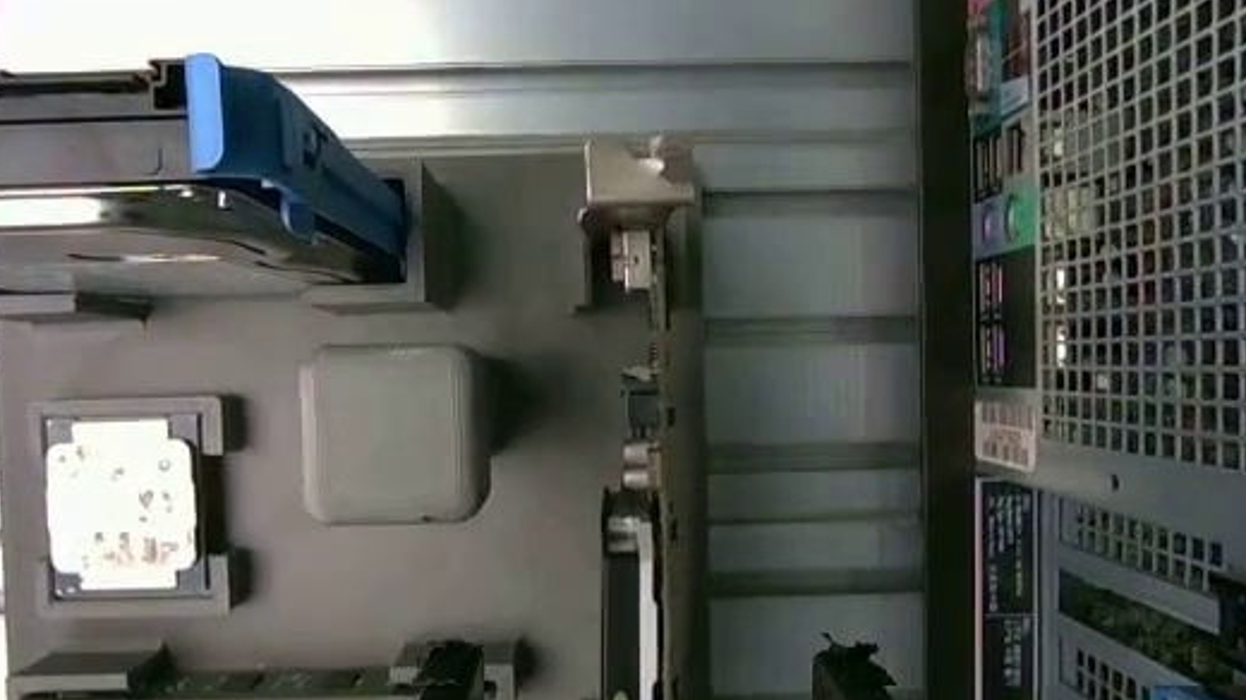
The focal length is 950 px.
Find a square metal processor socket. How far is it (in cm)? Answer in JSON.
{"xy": [132, 463], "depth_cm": 27.6}
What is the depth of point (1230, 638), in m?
0.17
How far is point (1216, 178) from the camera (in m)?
0.17
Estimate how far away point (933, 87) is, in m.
0.28
